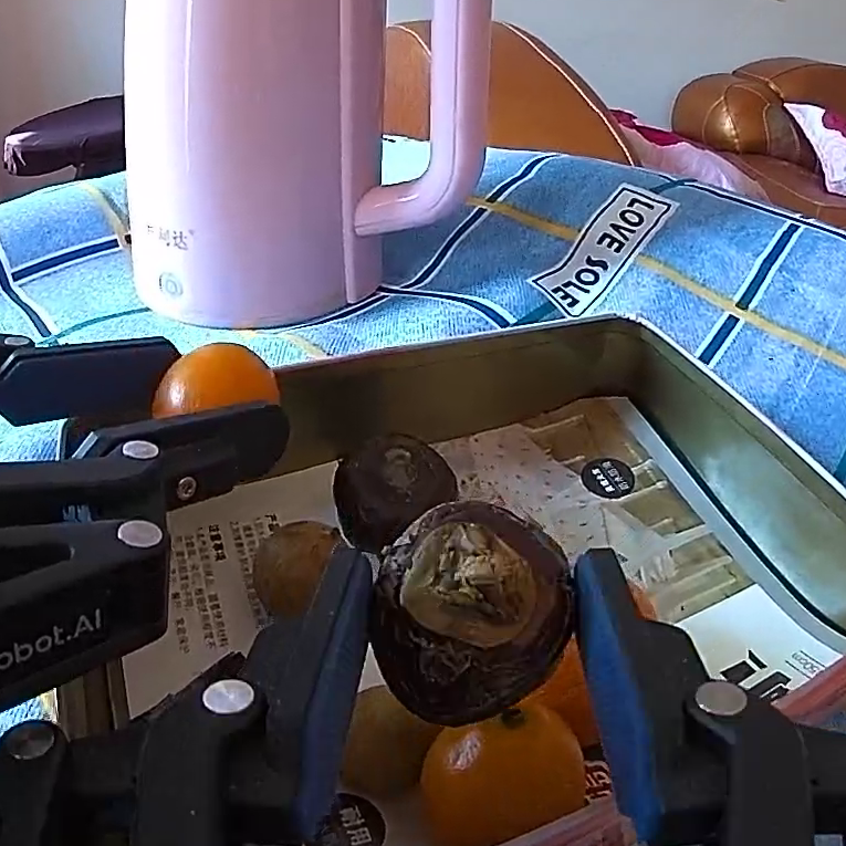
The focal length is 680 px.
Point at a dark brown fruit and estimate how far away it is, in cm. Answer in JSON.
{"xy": [473, 599], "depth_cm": 10.6}
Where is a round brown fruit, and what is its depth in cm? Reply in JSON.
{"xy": [290, 560], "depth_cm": 16.8}
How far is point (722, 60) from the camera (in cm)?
219.9
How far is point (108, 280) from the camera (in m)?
0.336
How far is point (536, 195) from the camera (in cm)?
37.1
